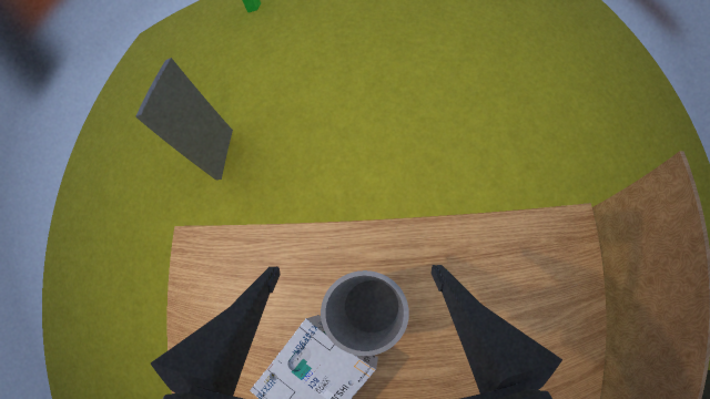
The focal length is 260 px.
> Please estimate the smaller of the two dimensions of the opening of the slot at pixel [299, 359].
1.7 centimetres
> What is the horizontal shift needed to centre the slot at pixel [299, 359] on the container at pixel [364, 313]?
9.6 centimetres
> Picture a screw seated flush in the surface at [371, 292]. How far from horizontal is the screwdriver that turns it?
90°
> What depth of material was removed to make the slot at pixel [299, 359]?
0.7 centimetres
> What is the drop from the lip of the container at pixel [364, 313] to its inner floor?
9.8 centimetres
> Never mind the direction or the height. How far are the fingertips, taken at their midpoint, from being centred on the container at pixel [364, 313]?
3.2 centimetres
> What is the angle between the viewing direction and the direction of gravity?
21°
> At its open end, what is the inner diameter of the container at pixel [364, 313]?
6.7 centimetres
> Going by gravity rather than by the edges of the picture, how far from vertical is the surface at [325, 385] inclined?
90°
